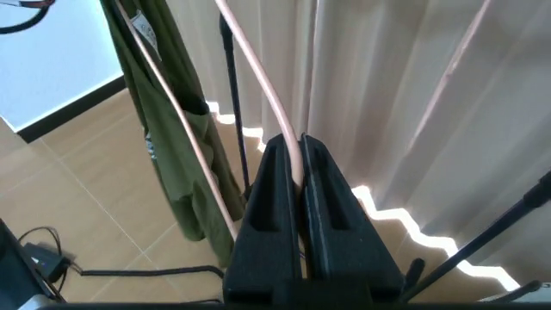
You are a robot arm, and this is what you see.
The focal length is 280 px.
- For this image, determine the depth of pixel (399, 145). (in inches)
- 37.9 in
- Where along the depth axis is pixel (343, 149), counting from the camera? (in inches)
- 44.7 in
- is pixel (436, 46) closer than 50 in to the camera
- yep
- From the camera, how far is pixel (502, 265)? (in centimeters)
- 103.0 cm
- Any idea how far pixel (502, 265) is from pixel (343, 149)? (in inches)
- 28.3 in
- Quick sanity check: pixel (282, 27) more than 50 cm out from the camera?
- yep
